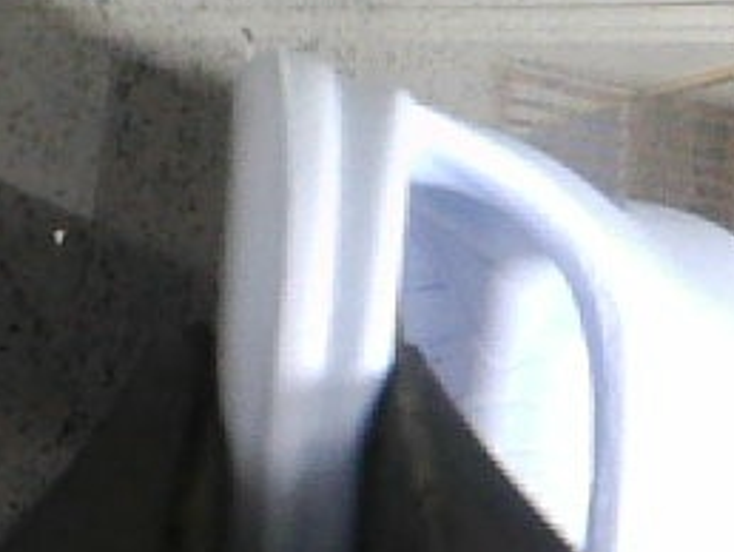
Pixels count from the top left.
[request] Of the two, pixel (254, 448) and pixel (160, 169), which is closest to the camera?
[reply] pixel (254, 448)
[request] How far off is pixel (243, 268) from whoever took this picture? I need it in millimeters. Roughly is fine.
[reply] 116 millimeters
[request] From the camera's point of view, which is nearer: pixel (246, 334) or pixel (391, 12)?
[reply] pixel (246, 334)
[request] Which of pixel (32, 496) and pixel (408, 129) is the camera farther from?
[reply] pixel (32, 496)
